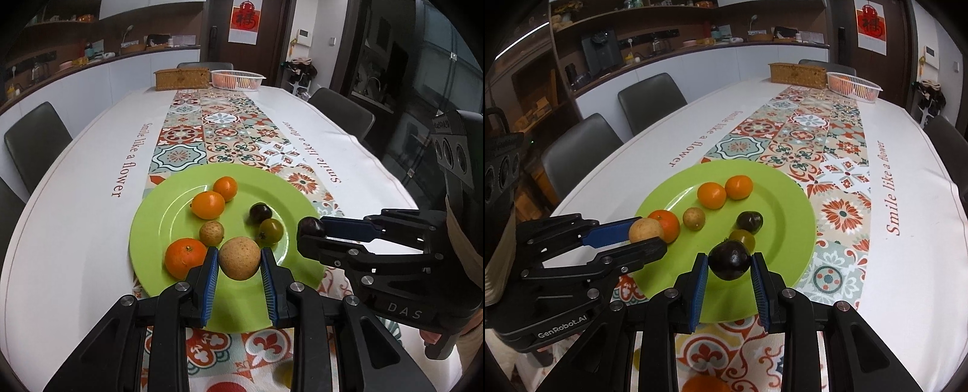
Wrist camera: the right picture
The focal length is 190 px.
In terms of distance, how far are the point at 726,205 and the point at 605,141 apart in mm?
747

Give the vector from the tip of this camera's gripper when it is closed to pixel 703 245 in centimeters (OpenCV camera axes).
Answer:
(-3.0, 0.6, 7.2)

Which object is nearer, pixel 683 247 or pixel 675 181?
pixel 683 247

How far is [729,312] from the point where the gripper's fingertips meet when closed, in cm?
5.1

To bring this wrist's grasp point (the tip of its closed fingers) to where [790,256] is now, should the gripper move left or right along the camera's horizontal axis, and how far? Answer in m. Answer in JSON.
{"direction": "right", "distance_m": 0.057}

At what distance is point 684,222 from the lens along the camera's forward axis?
0.20 m

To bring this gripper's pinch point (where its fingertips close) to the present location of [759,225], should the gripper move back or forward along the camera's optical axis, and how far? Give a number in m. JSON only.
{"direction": "forward", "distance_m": 0.062}

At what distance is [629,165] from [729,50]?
5.470 feet

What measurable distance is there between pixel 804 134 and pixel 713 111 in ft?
0.95

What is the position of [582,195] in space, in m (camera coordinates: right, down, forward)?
(-0.338, -0.028, 0.330)

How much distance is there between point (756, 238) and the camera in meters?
0.20

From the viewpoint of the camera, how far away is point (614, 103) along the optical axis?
73.4 cm

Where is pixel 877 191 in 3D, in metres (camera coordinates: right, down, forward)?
(0.228, -0.025, 0.219)

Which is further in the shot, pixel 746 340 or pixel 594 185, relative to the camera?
pixel 594 185

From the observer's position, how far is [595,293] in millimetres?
68

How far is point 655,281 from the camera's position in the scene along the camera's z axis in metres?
0.17

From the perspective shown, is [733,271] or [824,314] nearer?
[824,314]

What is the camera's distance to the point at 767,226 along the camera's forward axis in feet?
0.67

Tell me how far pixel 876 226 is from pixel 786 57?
1773mm

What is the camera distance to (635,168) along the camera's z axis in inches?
13.86

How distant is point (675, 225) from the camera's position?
199mm

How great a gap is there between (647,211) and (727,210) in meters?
0.11

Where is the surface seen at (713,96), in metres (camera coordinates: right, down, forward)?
(-0.061, -0.431, 0.630)

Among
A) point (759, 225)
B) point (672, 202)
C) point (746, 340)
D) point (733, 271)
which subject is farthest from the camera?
point (672, 202)

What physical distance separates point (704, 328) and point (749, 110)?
50.3 centimetres

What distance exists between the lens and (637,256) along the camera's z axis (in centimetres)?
10.8

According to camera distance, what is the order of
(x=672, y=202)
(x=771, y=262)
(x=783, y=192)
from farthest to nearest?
(x=672, y=202), (x=783, y=192), (x=771, y=262)
